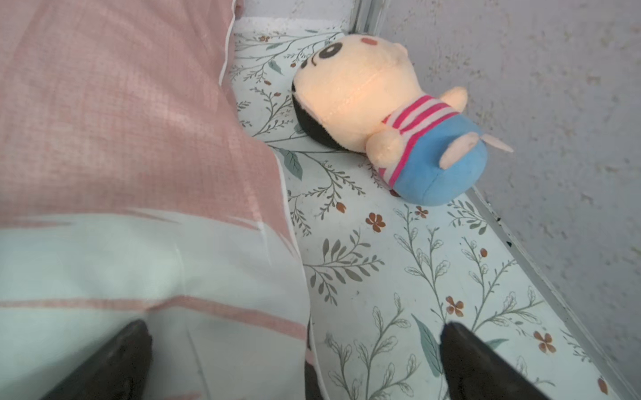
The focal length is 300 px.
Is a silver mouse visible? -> no
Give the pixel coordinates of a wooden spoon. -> I can't tell, because I don't see any wooden spoon.
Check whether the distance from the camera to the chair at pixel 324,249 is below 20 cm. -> I can't answer that: there isn't a chair in the photo.
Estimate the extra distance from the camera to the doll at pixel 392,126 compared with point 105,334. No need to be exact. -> Roughly 15 cm farther from the camera.
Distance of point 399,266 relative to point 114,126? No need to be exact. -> It's about 21 cm.
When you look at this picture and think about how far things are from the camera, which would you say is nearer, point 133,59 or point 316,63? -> Point 133,59 sits closer.
